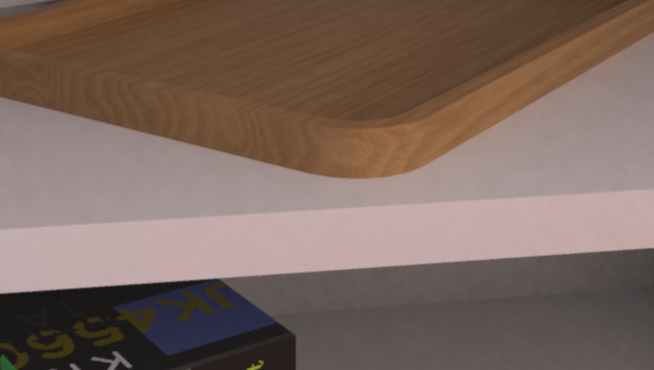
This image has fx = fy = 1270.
The surface at (197, 284) vs the surface at (184, 207): is the first one farther from the camera? Format: JSON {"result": true}
What is the depth value of the surface at (629, 267)? (Unit: inches) Round it. Format: JSON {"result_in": 21}
Does the surface at (276, 235) lie beyond 5 inches of the camera? Format: JSON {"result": true}
What's the depth to the surface at (142, 139)? (Unit: inches) Round it. Format: JSON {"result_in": 11}
Distance of the surface at (629, 267) relative to the surface at (184, 207)? (Unit: inches) Round it. Format: JSON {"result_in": 13}
How far is the surface at (195, 269) from me, looking through this camera? (Unit: inches) Round it. Format: JSON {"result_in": 9}
